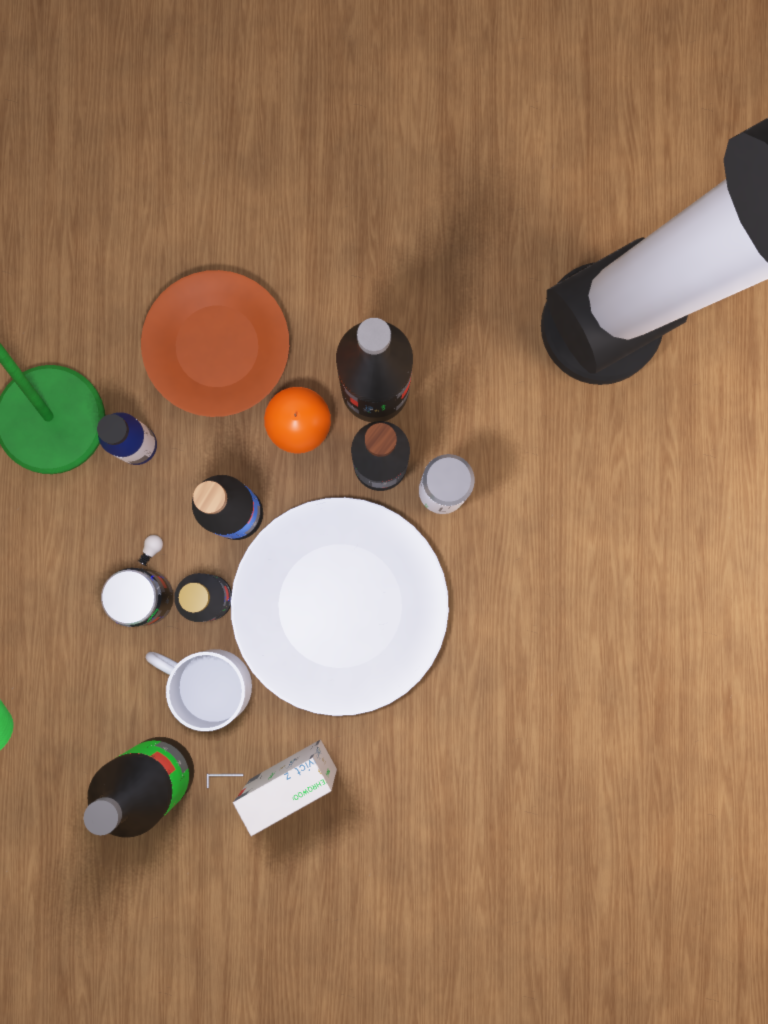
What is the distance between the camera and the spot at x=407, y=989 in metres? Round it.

about 1.4 m

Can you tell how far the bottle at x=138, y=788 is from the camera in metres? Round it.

about 1.2 m

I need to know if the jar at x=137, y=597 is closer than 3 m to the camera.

yes

